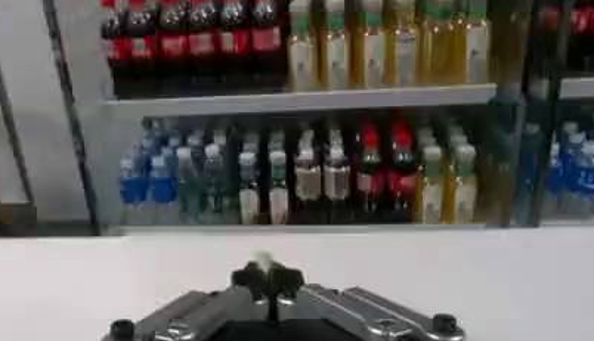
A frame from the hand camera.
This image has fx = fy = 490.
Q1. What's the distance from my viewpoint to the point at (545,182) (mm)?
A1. Approximately 1059 millimeters.

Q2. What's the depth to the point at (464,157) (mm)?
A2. The depth is 1140 millimeters.

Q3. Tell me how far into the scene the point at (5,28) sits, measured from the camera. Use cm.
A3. I'd estimate 164.2 centimeters.

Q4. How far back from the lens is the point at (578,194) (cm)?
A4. Roughly 115.3 centimeters from the viewpoint.

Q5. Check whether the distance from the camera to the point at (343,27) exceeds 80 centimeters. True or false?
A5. True.

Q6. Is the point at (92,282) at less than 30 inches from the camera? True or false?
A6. True.

